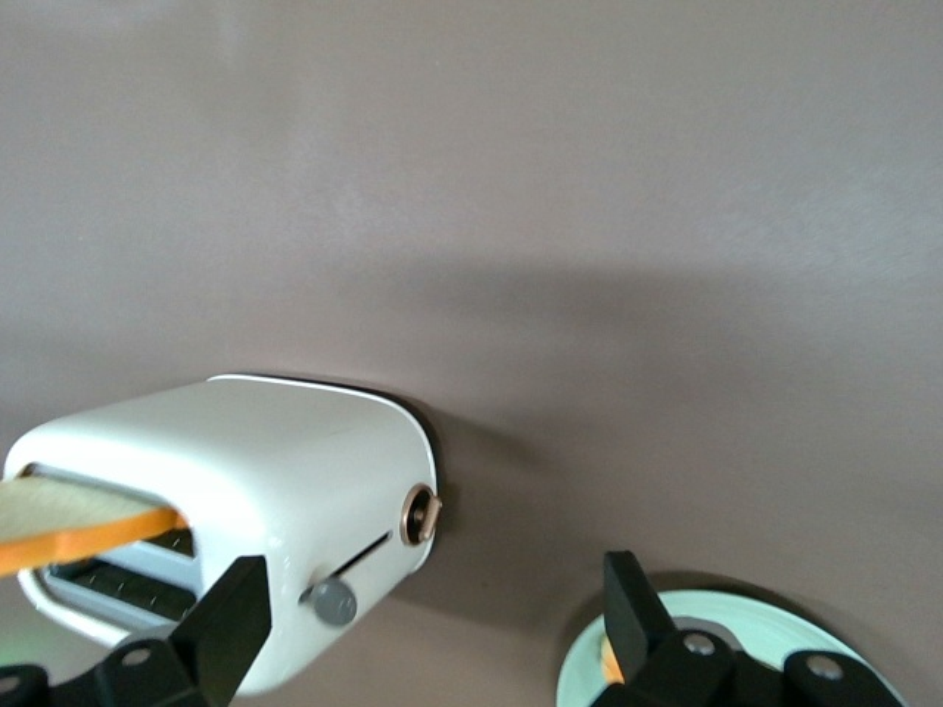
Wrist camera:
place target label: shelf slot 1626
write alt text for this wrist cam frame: A white toaster with a slice of bread sticking out of it, next to a mint green plate, seen past black gripper fingers.
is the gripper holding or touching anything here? Nothing clearly in its grip
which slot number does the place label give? 1626
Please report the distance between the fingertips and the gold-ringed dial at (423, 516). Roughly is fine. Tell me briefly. approx 0.22 m
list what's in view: A white toaster, a bread slice with an orange crust, a mint green plate with something orange on it, and black gripper fingers.
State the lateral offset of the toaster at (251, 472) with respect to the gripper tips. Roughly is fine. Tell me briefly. Maybe 0.10 m left.
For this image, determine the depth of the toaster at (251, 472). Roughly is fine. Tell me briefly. 0.28 m or so.
